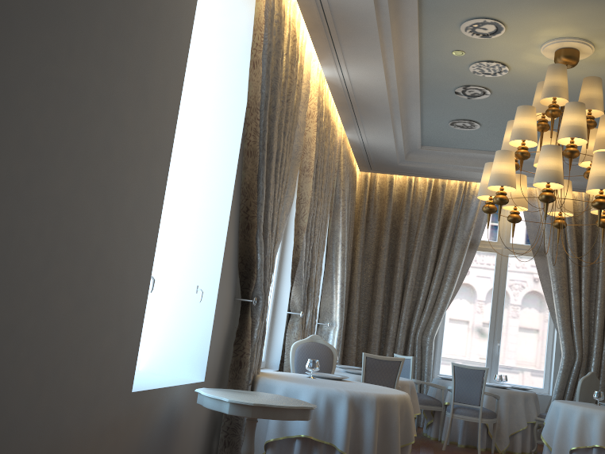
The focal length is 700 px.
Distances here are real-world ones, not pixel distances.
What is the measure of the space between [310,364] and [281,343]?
6.18 ft

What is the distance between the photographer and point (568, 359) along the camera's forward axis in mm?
10805

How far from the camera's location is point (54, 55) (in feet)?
9.62

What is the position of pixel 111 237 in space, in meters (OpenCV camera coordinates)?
(-0.98, 0.05, 3.62)

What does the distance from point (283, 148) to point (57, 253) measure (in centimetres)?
353

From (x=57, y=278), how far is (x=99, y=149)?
0.66 metres

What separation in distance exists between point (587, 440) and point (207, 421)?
4495 millimetres

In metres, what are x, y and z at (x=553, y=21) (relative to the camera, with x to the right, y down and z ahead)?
(2.29, -1.88, 6.38)

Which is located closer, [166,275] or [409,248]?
[166,275]

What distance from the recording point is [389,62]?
733cm

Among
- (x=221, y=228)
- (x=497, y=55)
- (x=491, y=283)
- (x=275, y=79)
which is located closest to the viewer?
(x=221, y=228)

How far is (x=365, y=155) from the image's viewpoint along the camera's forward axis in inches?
430

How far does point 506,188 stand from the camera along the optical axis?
6.57 m

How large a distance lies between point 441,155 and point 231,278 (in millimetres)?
6065

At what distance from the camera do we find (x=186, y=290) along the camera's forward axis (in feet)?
18.2

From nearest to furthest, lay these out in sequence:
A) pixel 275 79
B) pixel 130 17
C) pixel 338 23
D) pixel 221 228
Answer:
pixel 130 17 → pixel 221 228 → pixel 275 79 → pixel 338 23

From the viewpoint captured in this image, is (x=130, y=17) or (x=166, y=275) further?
(x=166, y=275)

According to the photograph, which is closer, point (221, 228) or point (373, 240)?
point (221, 228)

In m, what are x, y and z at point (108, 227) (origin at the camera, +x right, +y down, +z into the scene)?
(-0.98, 0.00, 3.57)

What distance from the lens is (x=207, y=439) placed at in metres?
5.66

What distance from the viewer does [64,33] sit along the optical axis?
2992 millimetres

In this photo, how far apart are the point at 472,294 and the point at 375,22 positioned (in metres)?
12.8

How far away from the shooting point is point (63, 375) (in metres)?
3.28
